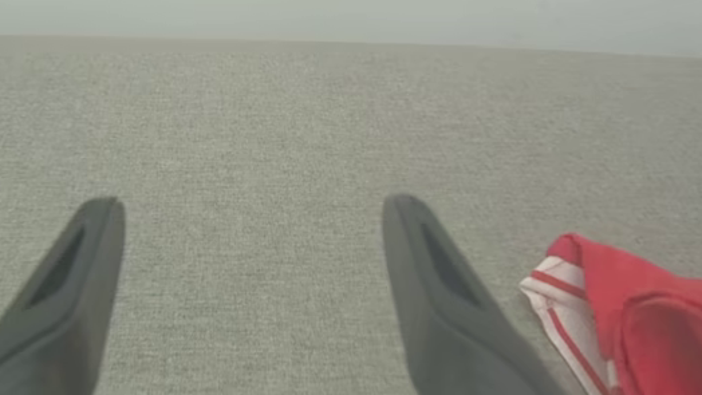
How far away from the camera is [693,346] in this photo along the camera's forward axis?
0.808ft

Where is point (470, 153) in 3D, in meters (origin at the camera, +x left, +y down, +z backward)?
(-0.067, -0.026, -0.380)

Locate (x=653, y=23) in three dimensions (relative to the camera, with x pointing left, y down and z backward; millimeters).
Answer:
(-326, -191, -740)

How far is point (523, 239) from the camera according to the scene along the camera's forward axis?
323 millimetres

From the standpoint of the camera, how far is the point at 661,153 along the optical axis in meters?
0.405

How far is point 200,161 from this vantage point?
0.346 m

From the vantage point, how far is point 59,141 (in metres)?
0.348

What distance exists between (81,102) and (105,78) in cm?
3.8

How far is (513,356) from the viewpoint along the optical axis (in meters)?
0.077

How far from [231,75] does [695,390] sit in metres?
0.318

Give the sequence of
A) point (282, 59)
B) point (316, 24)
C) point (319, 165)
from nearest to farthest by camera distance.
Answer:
point (319, 165) < point (282, 59) < point (316, 24)

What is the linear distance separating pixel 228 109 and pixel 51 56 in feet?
0.511

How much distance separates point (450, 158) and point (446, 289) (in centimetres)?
29.1

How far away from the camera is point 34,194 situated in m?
0.309

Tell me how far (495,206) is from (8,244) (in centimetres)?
23.3

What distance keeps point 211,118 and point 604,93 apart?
271 mm

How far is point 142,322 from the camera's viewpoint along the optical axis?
25.7cm

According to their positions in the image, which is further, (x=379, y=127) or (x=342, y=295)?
(x=379, y=127)

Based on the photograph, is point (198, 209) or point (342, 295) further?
point (198, 209)

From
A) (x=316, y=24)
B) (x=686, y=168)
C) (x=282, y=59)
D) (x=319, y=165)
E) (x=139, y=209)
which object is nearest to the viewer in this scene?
(x=139, y=209)

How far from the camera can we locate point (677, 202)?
1.194 feet

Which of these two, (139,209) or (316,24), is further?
(316,24)

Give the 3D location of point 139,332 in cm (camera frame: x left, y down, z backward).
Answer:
(8.2, 5.2, -25.2)
